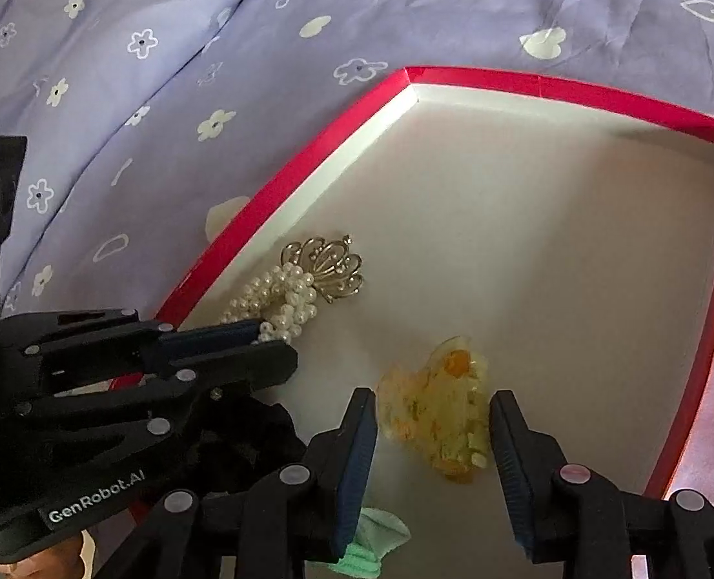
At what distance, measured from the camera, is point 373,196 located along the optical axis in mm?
206

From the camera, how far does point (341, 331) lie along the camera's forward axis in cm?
16.6

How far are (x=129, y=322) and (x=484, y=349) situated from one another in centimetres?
15.0

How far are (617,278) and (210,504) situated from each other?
0.150 meters

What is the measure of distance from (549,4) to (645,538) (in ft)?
1.157

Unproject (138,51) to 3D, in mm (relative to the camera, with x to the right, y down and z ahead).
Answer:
(-319, -321, 416)

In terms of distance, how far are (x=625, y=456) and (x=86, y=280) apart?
0.374 meters

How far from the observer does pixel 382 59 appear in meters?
0.278

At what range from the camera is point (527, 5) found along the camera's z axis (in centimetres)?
24.6

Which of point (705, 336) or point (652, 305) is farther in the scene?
point (652, 305)

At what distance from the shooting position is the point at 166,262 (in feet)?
0.809

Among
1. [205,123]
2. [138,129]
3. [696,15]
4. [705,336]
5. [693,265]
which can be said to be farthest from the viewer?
[138,129]

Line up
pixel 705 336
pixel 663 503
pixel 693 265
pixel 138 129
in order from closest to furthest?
pixel 663 503 < pixel 705 336 < pixel 693 265 < pixel 138 129

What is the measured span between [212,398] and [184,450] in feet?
0.092

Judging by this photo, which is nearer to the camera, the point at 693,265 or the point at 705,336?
the point at 705,336

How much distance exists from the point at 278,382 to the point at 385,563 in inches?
3.16

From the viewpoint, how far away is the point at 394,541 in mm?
105

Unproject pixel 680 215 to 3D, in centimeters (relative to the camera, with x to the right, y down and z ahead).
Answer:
(13.4, -3.3, 12.5)

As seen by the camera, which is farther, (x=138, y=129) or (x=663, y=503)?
(x=138, y=129)

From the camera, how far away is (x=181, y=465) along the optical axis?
101mm

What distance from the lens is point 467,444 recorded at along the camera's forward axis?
0.098 metres

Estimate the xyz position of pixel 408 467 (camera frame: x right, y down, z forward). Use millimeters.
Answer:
(16, 60, 123)

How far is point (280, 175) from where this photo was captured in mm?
209
